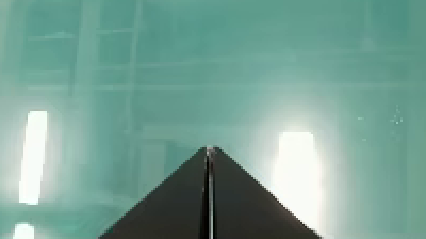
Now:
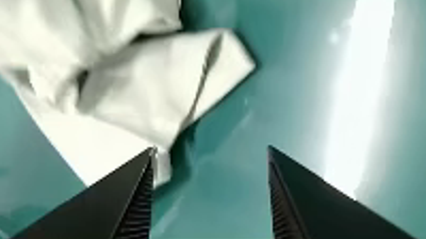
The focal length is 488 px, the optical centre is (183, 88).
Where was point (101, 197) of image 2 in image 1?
on the gripper
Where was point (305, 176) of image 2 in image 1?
on the gripper
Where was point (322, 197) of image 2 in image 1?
on the gripper
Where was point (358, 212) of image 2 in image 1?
on the gripper
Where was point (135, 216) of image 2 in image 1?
on the gripper
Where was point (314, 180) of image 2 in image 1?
on the gripper
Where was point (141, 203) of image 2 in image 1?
on the gripper
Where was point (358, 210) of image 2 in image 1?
on the gripper
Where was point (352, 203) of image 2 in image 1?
on the gripper
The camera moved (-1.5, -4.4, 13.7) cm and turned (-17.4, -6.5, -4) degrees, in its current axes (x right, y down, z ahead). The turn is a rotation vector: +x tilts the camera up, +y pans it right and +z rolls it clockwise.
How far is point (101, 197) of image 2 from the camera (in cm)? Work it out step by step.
Same point in image 1: it moves with the camera, so can't triangulate
Depth ~ 12.7 cm
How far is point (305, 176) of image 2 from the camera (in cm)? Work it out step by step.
Same point in image 1: it moves with the camera, so can't triangulate
Depth ~ 13.8 cm
